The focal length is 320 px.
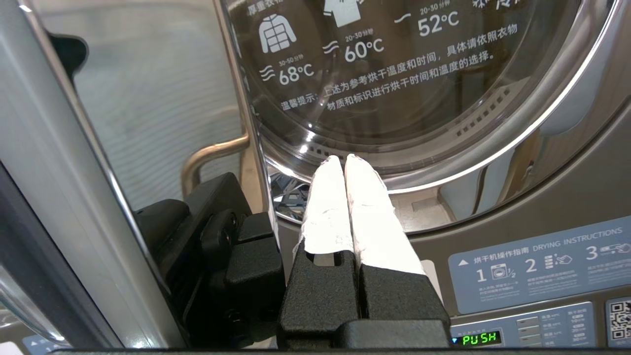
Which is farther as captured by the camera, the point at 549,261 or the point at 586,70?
the point at 549,261

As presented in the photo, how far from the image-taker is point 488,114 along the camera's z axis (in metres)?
0.35

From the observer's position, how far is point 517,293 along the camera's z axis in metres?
0.41

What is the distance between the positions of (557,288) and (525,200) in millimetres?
140

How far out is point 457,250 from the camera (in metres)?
0.40

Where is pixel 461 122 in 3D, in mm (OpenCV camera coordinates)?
(169, -64, 362)

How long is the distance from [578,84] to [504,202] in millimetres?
142

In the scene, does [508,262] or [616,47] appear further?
[508,262]

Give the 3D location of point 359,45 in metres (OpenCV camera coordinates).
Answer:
(0.047, -0.137, 0.330)

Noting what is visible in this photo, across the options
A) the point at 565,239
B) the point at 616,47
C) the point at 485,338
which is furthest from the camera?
the point at 485,338

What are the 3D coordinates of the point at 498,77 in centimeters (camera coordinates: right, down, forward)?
(20.1, -10.9, 34.2)

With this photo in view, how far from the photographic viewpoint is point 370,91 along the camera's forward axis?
34.9 centimetres

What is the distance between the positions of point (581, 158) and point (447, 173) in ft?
0.48

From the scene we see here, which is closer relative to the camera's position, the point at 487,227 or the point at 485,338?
the point at 487,227

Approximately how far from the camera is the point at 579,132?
0.34m

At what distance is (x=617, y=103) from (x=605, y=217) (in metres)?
0.13

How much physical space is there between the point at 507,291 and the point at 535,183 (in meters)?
0.15

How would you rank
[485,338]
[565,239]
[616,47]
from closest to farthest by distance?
1. [616,47]
2. [565,239]
3. [485,338]

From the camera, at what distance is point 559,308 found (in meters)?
0.41

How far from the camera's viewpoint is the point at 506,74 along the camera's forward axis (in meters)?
0.34

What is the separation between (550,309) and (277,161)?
409 millimetres

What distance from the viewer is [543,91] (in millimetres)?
328

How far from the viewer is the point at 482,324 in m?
0.43
